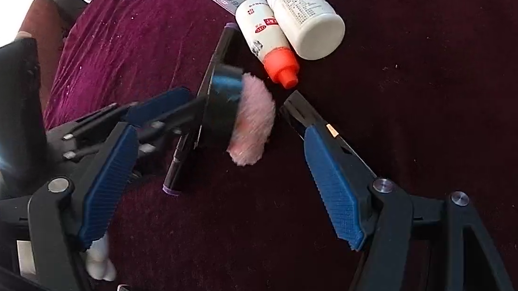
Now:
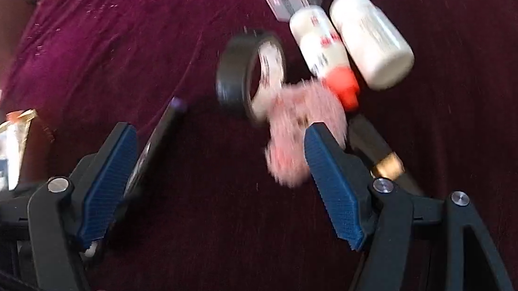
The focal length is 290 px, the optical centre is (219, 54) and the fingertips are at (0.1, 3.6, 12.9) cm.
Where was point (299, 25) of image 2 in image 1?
[240, 19]
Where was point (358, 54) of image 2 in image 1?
[288, 32]
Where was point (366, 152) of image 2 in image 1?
[302, 122]
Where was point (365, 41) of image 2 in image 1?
[289, 19]
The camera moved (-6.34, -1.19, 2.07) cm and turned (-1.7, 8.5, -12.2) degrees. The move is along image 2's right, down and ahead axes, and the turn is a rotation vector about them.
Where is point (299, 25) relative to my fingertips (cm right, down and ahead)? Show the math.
Match in image 1: (240, 19)
Lens distortion: small
Corrected for the turn = (240, 19) rotated by (1.7, -8.5, 12.2) degrees = (205, 11)
Parallax in x = 205 - 299 = -94 px
Pixels from centre = 205 - 219 = -14 px
Depth = (focal length * move right - pixels from centre * move ahead) / parallax = (290 * (-6.34) - (-14) * 2.07) / (-94) = (-1838.6 - (-28.98)) / (-94) = -1809.62 / (-94) = 19.3 cm
Right of the camera ≈ 5.5 cm
Down from the camera ≈ -2.0 cm
Offset = (right, down, depth) - fingertips = (5.5, -2.0, 19.3) - (0.1, 3.6, 12.9) = (5.4, -5.6, 6.4) cm
Is that point where the fingertips would close? no
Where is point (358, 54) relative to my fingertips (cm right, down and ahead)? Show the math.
Match in image 1: (288, 32)
Lens distortion: too large to triangulate
Estimated depth ≈ 15.5 cm
Right of the camera ≈ 8.0 cm
Down from the camera ≈ 0.0 cm
Offset = (right, down, depth) - fingertips = (8.0, 0.0, 15.5) - (0.1, 3.6, 12.9) = (7.9, -3.6, 2.6) cm
Is that point where the fingertips would close? no
